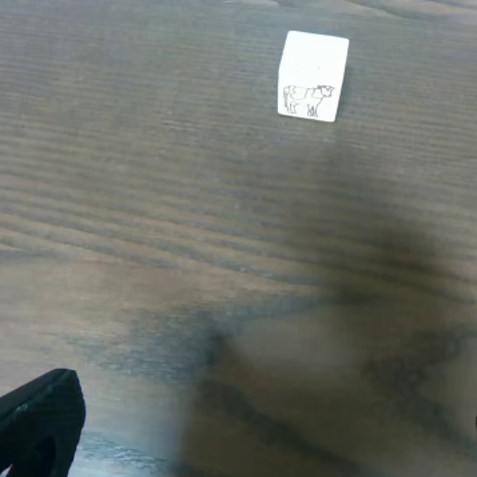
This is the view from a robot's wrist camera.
the block seen at (310, 78) grasp width = 3.0 cm.
the block seen at (310, 78) camera range = 20.6 cm.
